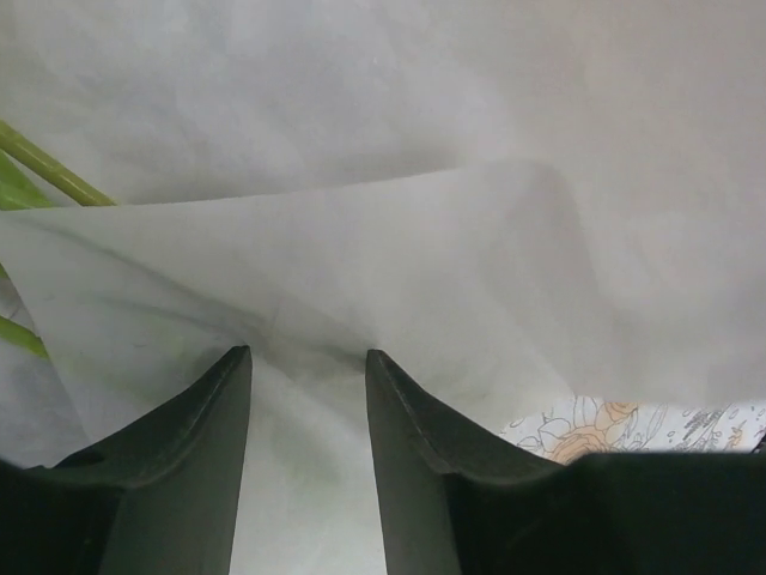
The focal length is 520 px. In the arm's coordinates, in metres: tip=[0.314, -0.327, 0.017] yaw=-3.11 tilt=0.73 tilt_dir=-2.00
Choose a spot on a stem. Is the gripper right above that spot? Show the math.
Stem: pixel (6, 143)
Where the gripper would land: (298, 347)
Offset right in the image ≈ -0.071 m
Offset up in the image ≈ 0.058 m
Image right, in the arm's axes = (cos(yaw), sin(yaw)) = (cos(-3.11), sin(-3.11)) = (-1.000, -0.032)
Image up, in the arm's axes = (-sin(yaw), cos(yaw)) = (0.032, -1.000)
Move = offset right × image right + offset up × image up = -0.071 × (-1.000, -0.032) + 0.058 × (0.032, -1.000) = (0.073, -0.056) m
New position = tip + move = (0.314, -0.327) + (0.073, -0.056) = (0.387, -0.383) m
Length of the move = √(0.073² + (-0.056)²) = 0.092 m
Lined up (within 0.02 m)? 0.092 ≥ 0.02, so no
